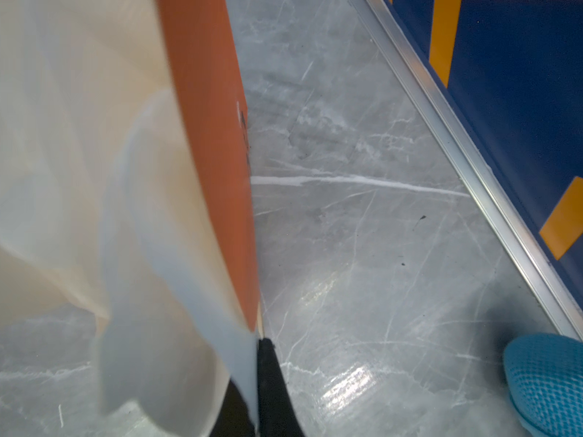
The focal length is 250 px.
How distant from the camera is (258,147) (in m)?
0.152

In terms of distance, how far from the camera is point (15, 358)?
0.407ft

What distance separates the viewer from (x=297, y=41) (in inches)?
6.24

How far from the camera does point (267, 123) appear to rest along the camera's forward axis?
0.154 metres

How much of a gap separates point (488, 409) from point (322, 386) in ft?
0.354

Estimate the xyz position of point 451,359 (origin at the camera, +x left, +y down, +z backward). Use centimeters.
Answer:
(-9.9, 8.3, -17.2)

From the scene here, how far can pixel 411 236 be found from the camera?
169mm

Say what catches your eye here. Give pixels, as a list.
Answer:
- coffee filter (162, 303)

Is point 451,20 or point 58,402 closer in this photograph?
point 58,402

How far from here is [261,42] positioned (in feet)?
0.506

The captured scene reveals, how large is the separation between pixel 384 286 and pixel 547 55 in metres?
0.164

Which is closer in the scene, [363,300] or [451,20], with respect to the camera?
[363,300]

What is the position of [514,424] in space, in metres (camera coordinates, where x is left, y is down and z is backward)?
(-0.139, 0.122, -0.178)

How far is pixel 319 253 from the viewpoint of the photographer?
158 mm

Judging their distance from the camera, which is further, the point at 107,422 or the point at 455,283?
the point at 455,283

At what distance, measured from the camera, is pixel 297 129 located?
6.19 inches

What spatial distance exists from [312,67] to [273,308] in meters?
0.146

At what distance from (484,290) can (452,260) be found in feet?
0.090
